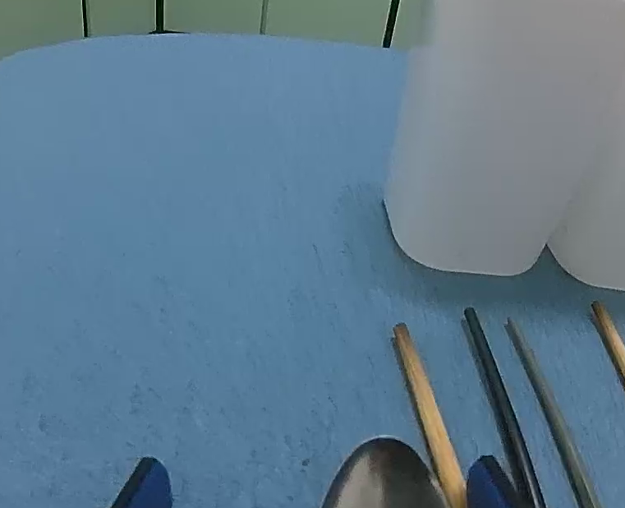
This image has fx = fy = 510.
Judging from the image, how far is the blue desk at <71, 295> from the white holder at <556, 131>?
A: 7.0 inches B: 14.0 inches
A
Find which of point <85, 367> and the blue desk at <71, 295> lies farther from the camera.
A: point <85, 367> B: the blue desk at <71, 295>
B
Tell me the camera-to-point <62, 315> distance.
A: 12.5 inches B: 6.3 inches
B
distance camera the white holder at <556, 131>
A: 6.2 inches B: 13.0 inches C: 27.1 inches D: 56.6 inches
A
